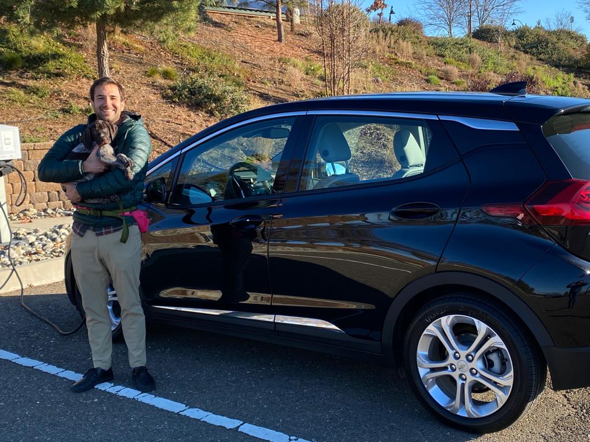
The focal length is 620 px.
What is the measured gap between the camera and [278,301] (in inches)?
149

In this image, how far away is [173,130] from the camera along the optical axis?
14516mm

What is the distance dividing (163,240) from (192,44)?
19275mm

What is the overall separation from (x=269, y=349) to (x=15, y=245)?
4666mm

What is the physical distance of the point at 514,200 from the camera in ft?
9.81

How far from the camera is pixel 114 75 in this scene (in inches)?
668

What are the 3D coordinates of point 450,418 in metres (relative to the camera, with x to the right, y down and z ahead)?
(0.82, 1.04, 3.29)

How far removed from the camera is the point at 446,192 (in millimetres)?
3189

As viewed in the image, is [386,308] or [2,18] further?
[2,18]

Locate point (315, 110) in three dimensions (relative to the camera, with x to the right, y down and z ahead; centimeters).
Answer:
(13, -68, 381)

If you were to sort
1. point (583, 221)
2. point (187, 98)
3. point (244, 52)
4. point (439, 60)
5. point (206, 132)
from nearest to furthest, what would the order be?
point (583, 221) → point (206, 132) → point (187, 98) → point (244, 52) → point (439, 60)

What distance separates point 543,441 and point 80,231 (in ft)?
9.51

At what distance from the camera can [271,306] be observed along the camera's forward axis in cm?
383

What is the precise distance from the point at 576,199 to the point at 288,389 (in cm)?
209

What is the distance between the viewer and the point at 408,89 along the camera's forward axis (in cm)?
2364

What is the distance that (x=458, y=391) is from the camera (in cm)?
325

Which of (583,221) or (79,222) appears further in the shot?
(79,222)

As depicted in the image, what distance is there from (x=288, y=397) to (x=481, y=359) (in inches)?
49.8

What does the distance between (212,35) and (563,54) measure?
2167cm

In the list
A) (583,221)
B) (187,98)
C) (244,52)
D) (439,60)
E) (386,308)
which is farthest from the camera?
(439,60)

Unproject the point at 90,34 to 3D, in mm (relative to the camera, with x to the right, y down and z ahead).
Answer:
(-5940, -5438, 18109)

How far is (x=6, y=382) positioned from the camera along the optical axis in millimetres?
4160

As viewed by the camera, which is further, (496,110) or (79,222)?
(79,222)
